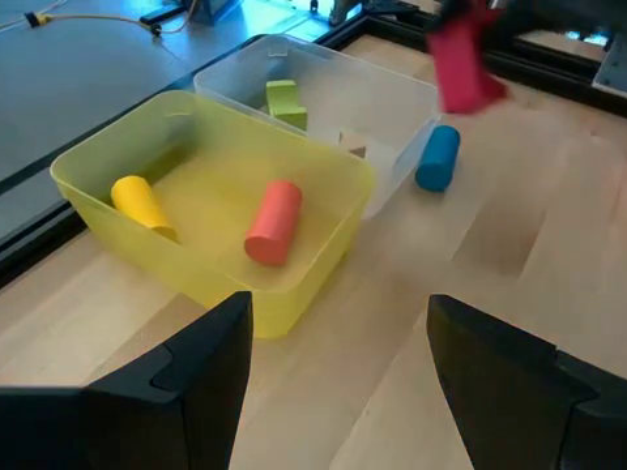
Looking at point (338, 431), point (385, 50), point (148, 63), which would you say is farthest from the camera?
point (148, 63)

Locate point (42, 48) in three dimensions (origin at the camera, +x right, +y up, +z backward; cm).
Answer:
(-150.1, 103.1, -225.1)

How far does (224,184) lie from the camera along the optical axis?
35.6cm

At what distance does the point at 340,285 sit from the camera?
0.299 metres

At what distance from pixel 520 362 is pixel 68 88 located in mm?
2426

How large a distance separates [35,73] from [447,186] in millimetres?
2437

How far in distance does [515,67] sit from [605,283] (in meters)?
0.304

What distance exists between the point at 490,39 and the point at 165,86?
6.907ft

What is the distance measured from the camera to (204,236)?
318mm

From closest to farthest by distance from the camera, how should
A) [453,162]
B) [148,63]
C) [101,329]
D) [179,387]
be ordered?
1. [179,387]
2. [101,329]
3. [453,162]
4. [148,63]

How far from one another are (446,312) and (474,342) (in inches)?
0.49

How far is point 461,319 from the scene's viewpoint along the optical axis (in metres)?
0.089

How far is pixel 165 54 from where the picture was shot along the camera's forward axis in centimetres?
230.4

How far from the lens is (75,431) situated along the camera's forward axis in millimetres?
35

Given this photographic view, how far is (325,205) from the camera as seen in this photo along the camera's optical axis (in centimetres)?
32.8

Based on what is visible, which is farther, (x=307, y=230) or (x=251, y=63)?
(x=251, y=63)

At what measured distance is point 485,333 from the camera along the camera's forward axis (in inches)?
3.19

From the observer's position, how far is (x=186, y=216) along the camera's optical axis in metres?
0.331

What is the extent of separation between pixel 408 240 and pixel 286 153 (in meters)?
0.115

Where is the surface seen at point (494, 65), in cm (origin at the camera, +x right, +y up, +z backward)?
(21.7, 20.4, -52.1)

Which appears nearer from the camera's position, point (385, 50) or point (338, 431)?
point (338, 431)

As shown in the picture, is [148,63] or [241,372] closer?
[241,372]

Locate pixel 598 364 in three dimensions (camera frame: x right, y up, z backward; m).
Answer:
(0.180, -0.082, -0.274)
